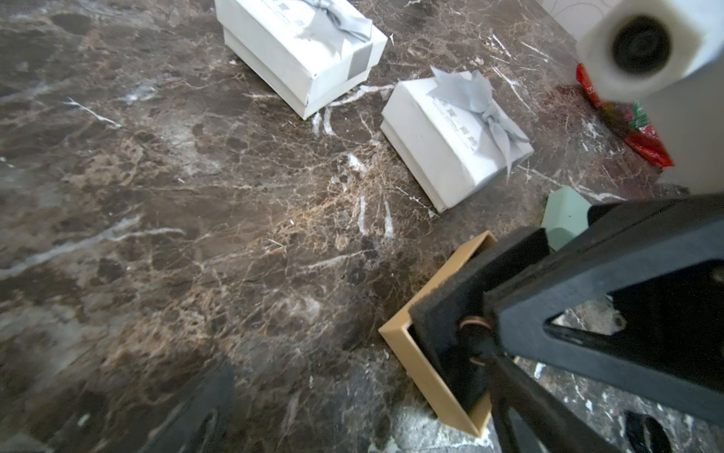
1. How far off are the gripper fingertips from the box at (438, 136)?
4.7 inches.
